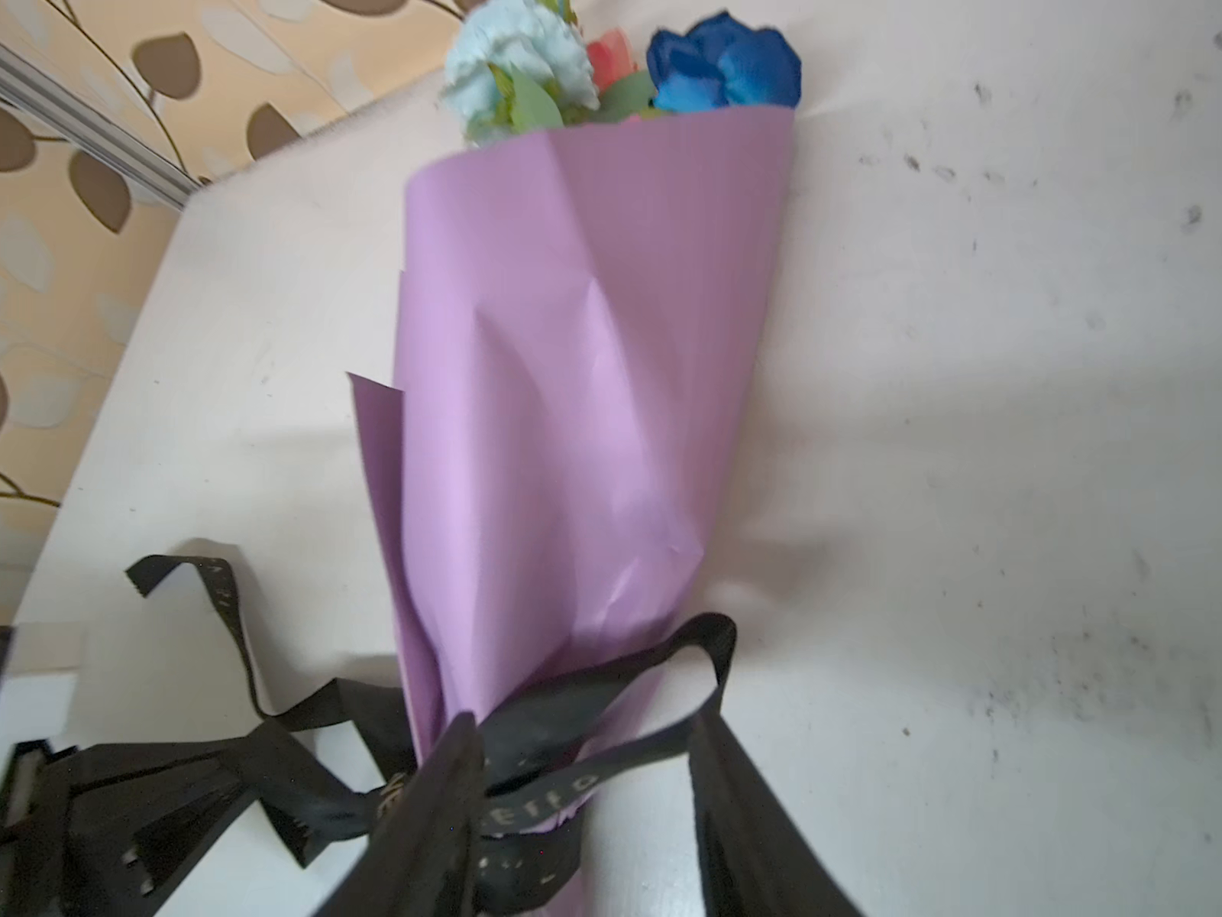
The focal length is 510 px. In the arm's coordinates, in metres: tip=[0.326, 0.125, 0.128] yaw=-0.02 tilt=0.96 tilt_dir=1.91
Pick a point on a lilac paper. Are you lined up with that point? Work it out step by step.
Lilac paper: at (592, 243)
Where the gripper would land if lowered straight down: (724, 710)
Gap right in the picture ≈ 0.003 m
Gap up in the picture ≈ 0.112 m
Picture right, in the arm's axes = (cos(yaw), sin(yaw)) = (cos(-0.02), sin(-0.02)) = (1.000, -0.020)
Picture up, in the arm's axes = (-sin(yaw), cos(yaw)) = (0.020, 1.000)
Move = gap right × picture right + gap up × picture up = 0.003 × (1.000, -0.020) + 0.112 × (0.020, 1.000) = (0.005, 0.112) m
Target = tip + move = (0.326, 0.125) + (0.005, 0.112) = (0.331, 0.237) m
Length of the move = √(0.005² + 0.112²) = 0.112 m
Lined up (within 0.02 m)? 0.112 ≥ 0.02, so no
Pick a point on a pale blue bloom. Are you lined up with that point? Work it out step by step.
Pale blue bloom: at (515, 36)
Where the gripper would land if lowered straight down: (724, 710)
Gap right in the picture ≈ -0.044 m
Gap up in the picture ≈ 0.266 m
Picture right, in the arm's axes = (cos(yaw), sin(yaw)) = (cos(-0.02), sin(-0.02)) = (1.000, -0.020)
Picture up, in the arm's axes = (-sin(yaw), cos(yaw)) = (0.020, 1.000)
Move = gap right × picture right + gap up × picture up = -0.044 × (1.000, -0.020) + 0.266 × (0.020, 1.000) = (-0.039, 0.267) m
Target = tip + move = (0.326, 0.125) + (-0.039, 0.267) = (0.287, 0.392) m
Length of the move = √((-0.039)² + 0.267²) = 0.270 m
Lined up (within 0.02 m)? 0.270 ≥ 0.02, so no
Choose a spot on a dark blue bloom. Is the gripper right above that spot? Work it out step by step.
Dark blue bloom: at (724, 65)
Where the gripper would land if lowered straight down: (724, 710)
Gap right in the picture ≈ 0.040 m
Gap up in the picture ≈ 0.247 m
Picture right, in the arm's axes = (cos(yaw), sin(yaw)) = (cos(-0.02), sin(-0.02)) = (1.000, -0.020)
Picture up, in the arm's axes = (-sin(yaw), cos(yaw)) = (0.020, 1.000)
Move = gap right × picture right + gap up × picture up = 0.040 × (1.000, -0.020) + 0.247 × (0.020, 1.000) = (0.045, 0.246) m
Target = tip + move = (0.326, 0.125) + (0.045, 0.246) = (0.371, 0.371) m
Length of the move = √(0.045² + 0.246²) = 0.250 m
Lined up (within 0.02 m)? 0.250 ≥ 0.02, so no
